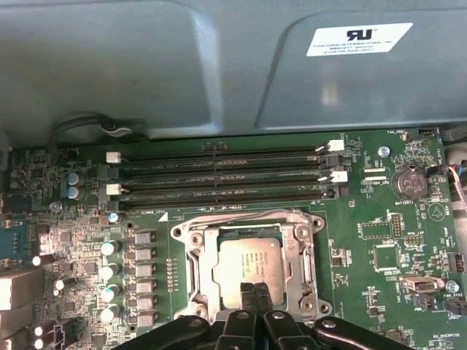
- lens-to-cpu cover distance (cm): 18.8
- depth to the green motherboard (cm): 19.4
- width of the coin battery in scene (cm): 2.4
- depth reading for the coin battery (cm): 19.4
